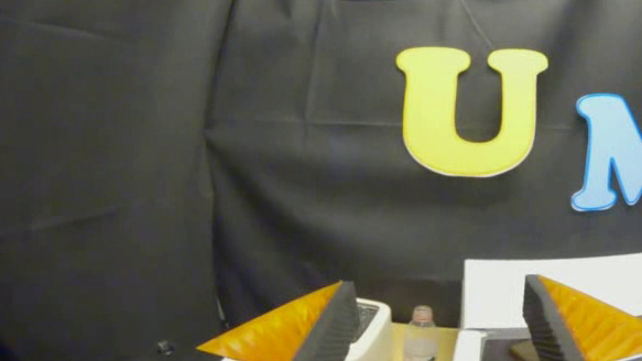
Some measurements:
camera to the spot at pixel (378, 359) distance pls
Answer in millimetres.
578

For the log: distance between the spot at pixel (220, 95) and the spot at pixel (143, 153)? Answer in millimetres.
294

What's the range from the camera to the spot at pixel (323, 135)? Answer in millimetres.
817

